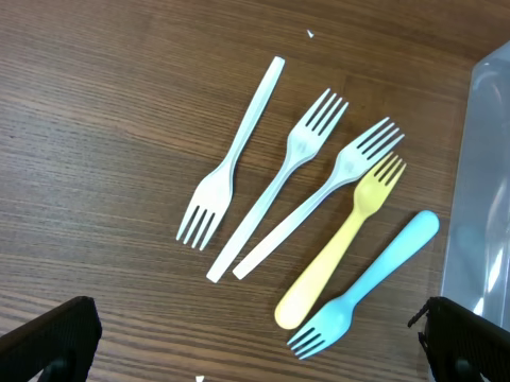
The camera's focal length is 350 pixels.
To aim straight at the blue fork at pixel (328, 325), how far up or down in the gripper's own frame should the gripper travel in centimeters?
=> 12.4 cm down.
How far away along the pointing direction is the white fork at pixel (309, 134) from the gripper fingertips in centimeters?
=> 19.6 cm.
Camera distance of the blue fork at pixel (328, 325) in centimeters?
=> 24.9 cm.
